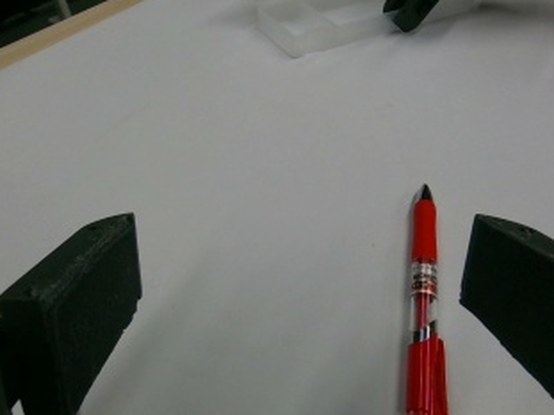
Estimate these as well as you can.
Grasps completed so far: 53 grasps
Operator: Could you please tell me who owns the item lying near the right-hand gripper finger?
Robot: Sorry, I can't tell from the photo.
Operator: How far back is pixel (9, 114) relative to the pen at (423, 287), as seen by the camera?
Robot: Roughly 0.114m.
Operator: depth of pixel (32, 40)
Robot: Roughly 0.361m.
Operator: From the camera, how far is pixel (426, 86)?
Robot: Roughly 0.300m.
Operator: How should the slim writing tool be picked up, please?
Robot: Gently, around the middle of its barrel.
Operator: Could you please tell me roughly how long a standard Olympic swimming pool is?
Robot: A standard Olympic swimming pool is 50 metres long.
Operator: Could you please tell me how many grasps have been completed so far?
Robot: 53 grasps.
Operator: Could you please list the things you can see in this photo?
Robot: I can see a red pen, a whitish translucent plastic item, a dark object beside it, and dark gripper fingers over a white surface.
